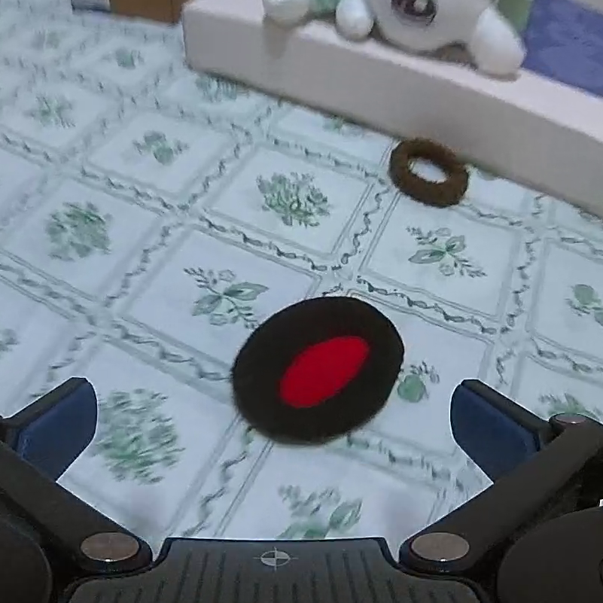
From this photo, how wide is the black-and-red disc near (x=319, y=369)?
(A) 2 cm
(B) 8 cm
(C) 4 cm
B
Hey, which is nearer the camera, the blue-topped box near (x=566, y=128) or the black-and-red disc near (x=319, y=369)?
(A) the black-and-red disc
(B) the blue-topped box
A
